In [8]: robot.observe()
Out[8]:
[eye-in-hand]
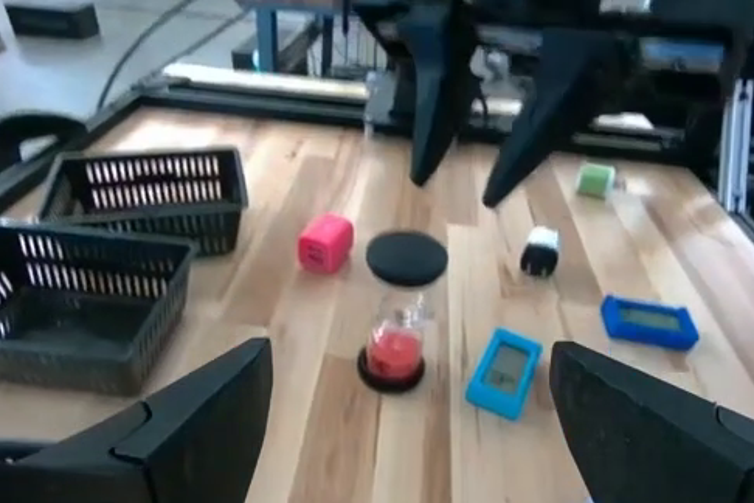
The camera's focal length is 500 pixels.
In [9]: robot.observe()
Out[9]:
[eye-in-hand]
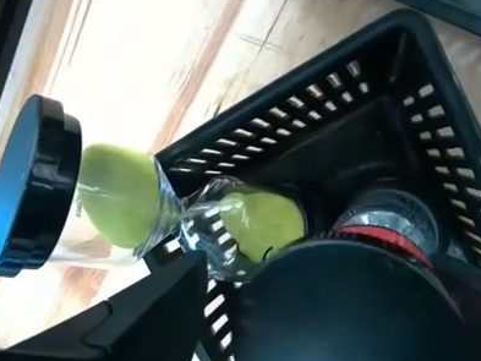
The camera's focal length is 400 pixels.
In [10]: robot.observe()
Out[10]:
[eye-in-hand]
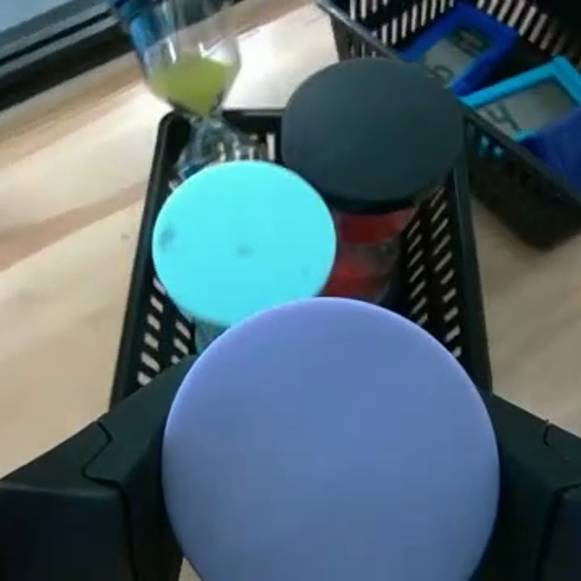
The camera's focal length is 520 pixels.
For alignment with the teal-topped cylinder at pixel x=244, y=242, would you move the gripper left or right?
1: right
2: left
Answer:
2
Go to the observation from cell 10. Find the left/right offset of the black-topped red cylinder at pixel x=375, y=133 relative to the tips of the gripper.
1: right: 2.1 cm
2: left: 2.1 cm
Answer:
1
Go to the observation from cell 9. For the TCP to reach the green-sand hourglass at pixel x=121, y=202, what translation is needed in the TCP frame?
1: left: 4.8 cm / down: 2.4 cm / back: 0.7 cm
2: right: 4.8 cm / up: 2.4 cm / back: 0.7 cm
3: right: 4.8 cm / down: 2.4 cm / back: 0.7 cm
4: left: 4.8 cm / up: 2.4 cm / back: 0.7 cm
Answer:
4
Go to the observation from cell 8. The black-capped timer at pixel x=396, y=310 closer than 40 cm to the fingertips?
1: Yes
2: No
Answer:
1
